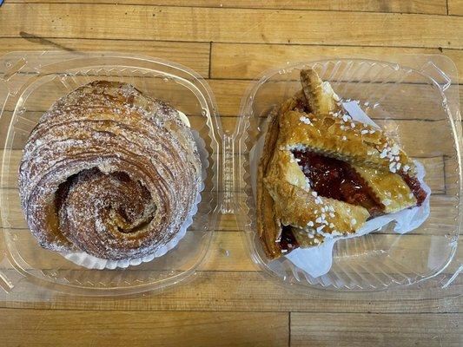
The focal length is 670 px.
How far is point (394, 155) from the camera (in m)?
0.407
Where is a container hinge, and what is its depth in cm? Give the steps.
Location: (228, 174)
Opposite edges: (228, 134), (228, 213)
Size in the image = 213 − 134 = 79 px
Physical size ≈ 5.1 cm
Distance from the camera = focal length × physical size ÷ size in the image = 670 × 5.1 ÷ 79 = 43.3 cm
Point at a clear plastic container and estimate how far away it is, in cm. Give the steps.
Location: (417, 134)
Opposite edges: (368, 61), (379, 288)
Size in the image = √((379 − 368)² + (288 − 61)²) = 227 px
Physical size ≈ 15.1 cm
Distance from the camera = focal length × physical size ÷ size in the image = 670 × 15.1 ÷ 227 = 44.6 cm
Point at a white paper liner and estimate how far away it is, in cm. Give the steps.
Location: (324, 251)
Opposite edges: (254, 199), (428, 200)
Size in the image = √((428 − 254)² + (200 − 199)²) = 174 px
Physical size ≈ 11.3 cm
Distance from the camera = focal length × physical size ÷ size in the image = 670 × 11.3 ÷ 174 = 43.5 cm
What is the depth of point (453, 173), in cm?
43.8
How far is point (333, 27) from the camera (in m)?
0.472
